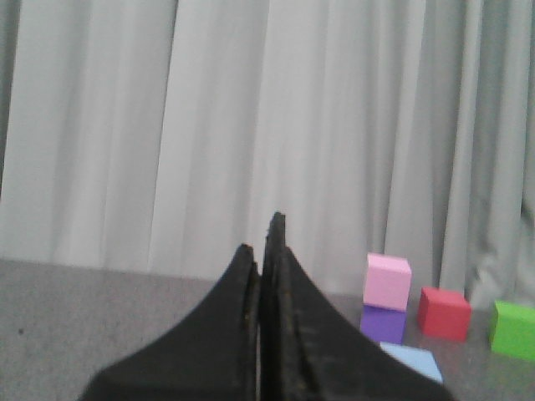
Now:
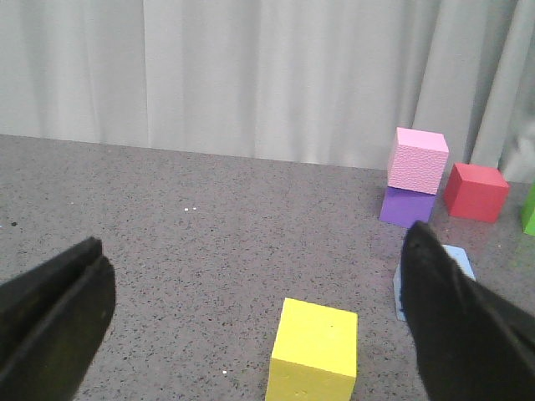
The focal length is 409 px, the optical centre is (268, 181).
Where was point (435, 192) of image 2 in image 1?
[404, 310]
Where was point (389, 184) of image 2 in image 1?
[364, 302]
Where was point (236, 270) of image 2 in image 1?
hidden
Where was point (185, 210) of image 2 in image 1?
hidden
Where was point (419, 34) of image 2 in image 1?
[379, 180]
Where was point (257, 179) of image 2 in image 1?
hidden
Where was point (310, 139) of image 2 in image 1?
hidden
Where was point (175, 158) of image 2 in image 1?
[171, 281]
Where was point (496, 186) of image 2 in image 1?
[460, 307]
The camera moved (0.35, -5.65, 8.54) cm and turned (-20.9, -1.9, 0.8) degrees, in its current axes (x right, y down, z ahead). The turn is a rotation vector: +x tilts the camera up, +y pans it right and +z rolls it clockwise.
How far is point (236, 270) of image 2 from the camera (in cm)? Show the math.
In image 1: hidden, so can't triangulate
Estimated depth ≈ 45.6 cm
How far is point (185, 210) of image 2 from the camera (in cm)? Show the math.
In image 1: hidden, so can't triangulate
Estimated depth ≈ 55.4 cm
